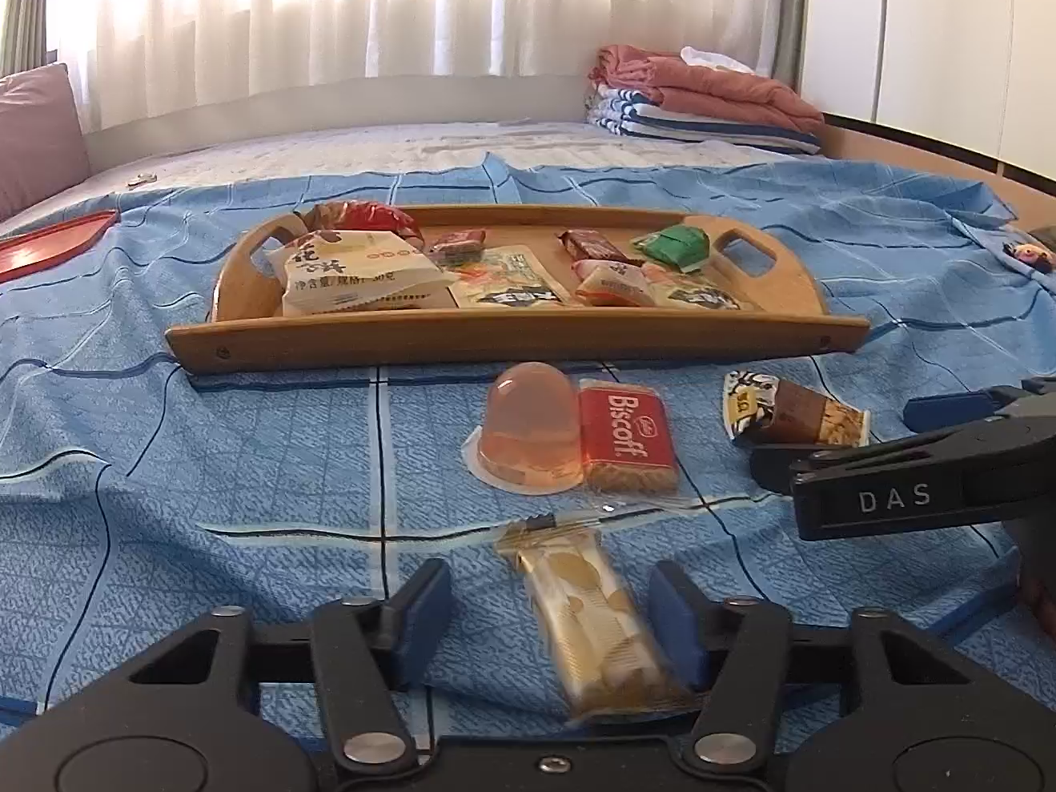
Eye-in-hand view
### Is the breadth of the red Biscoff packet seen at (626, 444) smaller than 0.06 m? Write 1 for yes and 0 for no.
1

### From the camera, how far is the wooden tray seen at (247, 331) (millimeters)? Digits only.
255

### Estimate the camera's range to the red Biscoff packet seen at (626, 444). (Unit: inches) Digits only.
8.5

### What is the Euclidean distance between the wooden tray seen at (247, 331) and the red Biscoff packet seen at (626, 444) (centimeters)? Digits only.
18.4

